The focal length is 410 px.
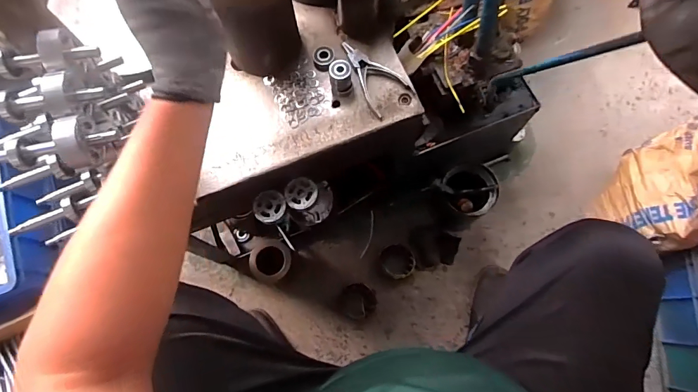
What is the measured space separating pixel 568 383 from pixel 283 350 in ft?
1.221

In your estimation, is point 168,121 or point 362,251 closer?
point 168,121

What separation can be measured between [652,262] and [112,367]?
0.581 m

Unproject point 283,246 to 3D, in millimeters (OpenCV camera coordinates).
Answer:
(-140, 107, 866)

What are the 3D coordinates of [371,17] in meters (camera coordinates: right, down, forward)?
(0.034, -0.273, 0.621)

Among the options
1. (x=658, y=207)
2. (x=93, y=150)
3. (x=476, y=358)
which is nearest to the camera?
(x=93, y=150)

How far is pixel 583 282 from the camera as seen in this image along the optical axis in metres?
0.516

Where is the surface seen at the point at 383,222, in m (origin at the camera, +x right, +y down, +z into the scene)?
(0.086, 0.065, 0.998)

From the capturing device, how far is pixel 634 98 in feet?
3.468

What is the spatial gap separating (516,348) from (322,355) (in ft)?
1.689

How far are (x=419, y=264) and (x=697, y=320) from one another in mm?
561

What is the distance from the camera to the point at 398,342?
929 mm

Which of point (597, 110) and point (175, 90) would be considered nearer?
point (175, 90)

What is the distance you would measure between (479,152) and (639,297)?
21.35 inches

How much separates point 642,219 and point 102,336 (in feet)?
3.197

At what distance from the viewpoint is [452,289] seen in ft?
3.134

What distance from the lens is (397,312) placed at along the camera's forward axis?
37.39 inches

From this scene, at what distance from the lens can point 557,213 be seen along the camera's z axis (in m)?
1.013

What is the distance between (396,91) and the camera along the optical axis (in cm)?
61.4

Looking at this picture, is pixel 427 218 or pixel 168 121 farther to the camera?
pixel 427 218

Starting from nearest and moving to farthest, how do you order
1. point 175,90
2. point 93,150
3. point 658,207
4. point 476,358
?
point 175,90
point 93,150
point 476,358
point 658,207

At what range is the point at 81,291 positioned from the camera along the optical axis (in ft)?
1.014

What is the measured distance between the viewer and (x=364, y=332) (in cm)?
93.3
